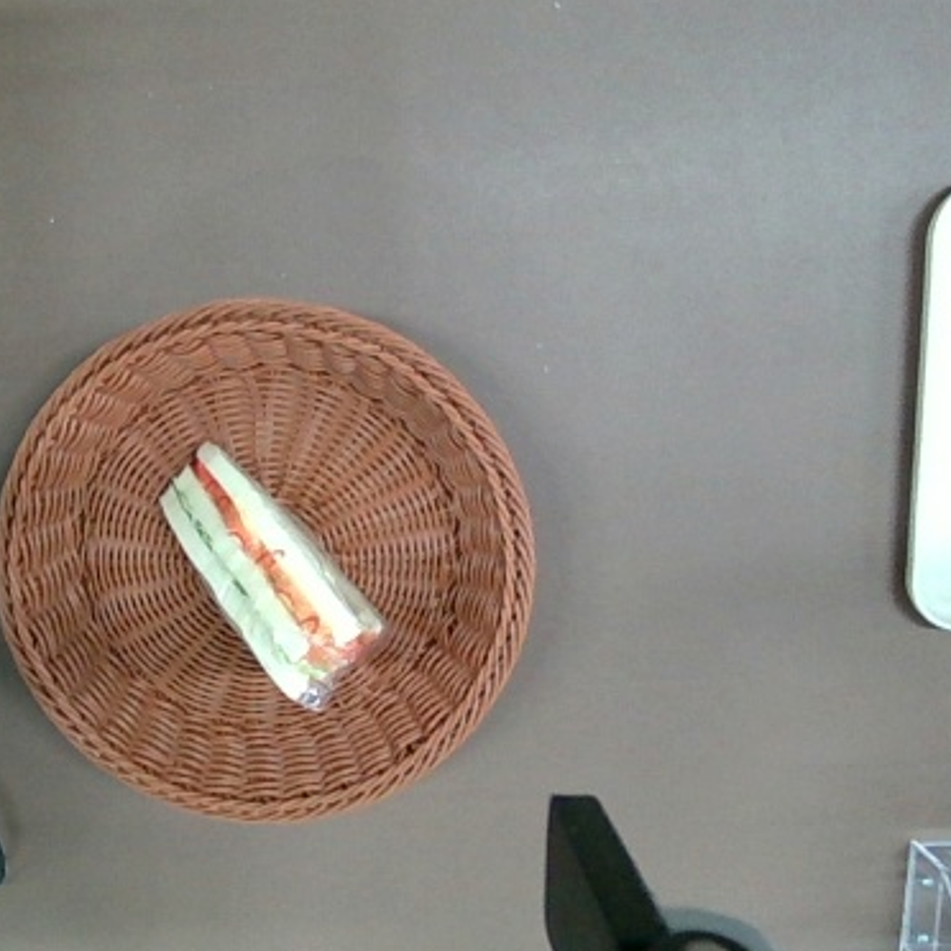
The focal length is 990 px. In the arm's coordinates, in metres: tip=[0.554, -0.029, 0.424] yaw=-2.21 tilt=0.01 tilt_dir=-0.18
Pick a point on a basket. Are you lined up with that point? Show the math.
Basket: at (262, 556)
Spot straight below the gripper: (315, 469)
Gap right in the picture ≈ -0.026 m
Gap up in the picture ≈ -0.034 m
Picture right, in the arm's axes = (cos(yaw), sin(yaw)) = (cos(-2.21), sin(-2.21)) = (-0.597, -0.803)
Picture up, in the arm's axes = (-sin(yaw), cos(yaw)) = (0.803, -0.597)
Move = gap right × picture right + gap up × picture up = -0.026 × (-0.597, -0.803) + (-0.034) × (0.803, -0.597) = (-0.012, 0.041) m
New position = tip + move = (0.554, -0.029) + (-0.012, 0.041) = (0.542, 0.012) m
Distance to move = √((-0.012)² + 0.041²) = 0.043 m
Lined up (within 0.02 m)? 0.043 ≥ 0.02, so no
